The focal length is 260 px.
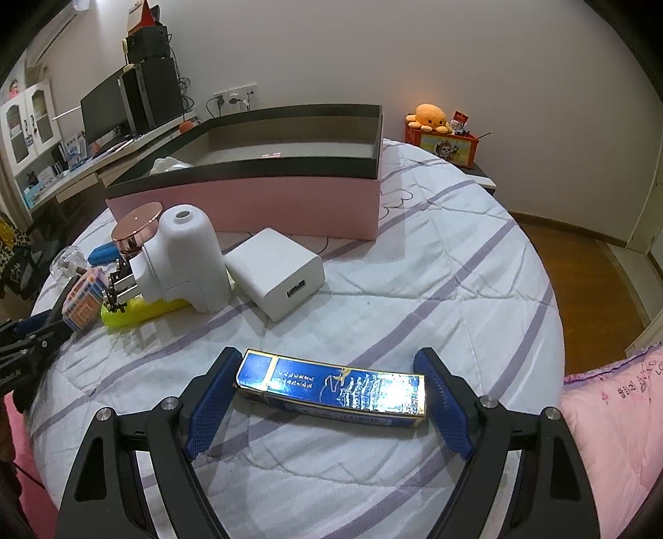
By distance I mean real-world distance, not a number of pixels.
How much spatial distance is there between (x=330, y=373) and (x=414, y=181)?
0.207 metres

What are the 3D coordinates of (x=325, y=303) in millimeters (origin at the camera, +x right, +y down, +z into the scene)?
(0, 10, 136)

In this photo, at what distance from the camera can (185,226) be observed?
0.112 meters

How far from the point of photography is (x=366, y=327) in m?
0.123

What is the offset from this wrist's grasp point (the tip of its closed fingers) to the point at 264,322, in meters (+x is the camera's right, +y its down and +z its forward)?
(-0.034, -0.016, 0.001)

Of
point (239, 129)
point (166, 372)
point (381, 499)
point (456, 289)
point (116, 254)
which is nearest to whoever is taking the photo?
point (381, 499)

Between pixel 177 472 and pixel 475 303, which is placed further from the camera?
pixel 475 303

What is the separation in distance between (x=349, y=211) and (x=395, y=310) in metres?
0.070

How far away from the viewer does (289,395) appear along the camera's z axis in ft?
0.291

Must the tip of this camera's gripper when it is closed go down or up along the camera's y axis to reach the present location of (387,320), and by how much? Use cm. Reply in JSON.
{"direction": "up", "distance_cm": 1.8}

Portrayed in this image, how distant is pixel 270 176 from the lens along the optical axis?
0.489 feet

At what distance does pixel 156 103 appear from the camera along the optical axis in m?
0.737

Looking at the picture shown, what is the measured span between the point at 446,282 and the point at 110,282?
216 mm

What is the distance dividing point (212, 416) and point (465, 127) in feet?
4.806

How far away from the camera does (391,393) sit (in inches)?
3.44

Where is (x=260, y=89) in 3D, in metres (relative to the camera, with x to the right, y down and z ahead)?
(-0.320, -0.945, 0.948)

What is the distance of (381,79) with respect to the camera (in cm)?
88.5

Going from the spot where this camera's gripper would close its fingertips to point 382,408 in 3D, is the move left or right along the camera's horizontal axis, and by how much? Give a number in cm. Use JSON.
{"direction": "right", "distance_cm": 1.9}

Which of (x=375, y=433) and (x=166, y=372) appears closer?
(x=375, y=433)

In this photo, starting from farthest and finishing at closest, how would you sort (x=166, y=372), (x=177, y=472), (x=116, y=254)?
(x=116, y=254), (x=166, y=372), (x=177, y=472)

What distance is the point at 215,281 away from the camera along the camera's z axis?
0.129 meters

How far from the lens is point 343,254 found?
16.2cm

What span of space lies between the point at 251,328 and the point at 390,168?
21.8 cm

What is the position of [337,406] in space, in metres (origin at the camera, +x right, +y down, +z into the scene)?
(0.004, 0.044, 0.085)

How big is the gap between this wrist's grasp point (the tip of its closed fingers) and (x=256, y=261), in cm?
6.2

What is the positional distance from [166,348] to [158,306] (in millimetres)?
28

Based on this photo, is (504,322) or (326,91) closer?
(504,322)
